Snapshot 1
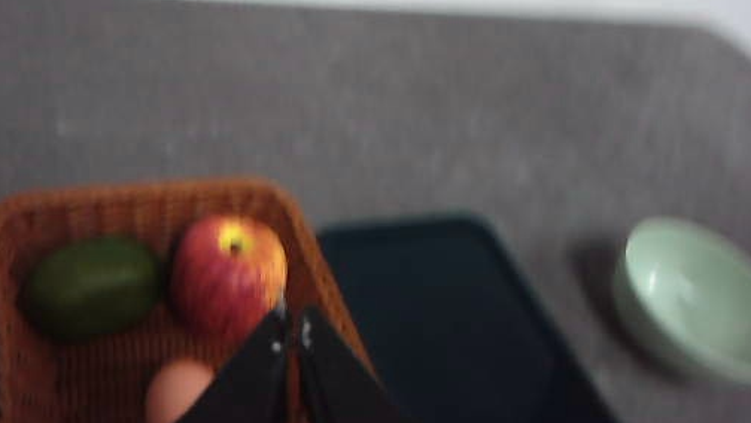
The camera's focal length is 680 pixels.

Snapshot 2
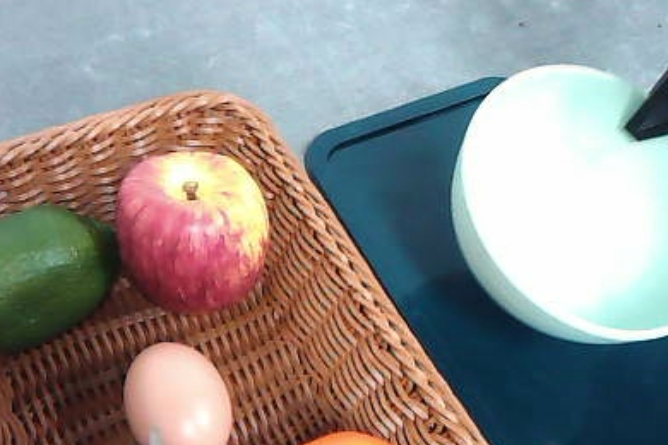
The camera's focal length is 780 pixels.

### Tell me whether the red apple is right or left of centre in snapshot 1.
left

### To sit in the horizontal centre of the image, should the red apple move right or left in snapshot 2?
right

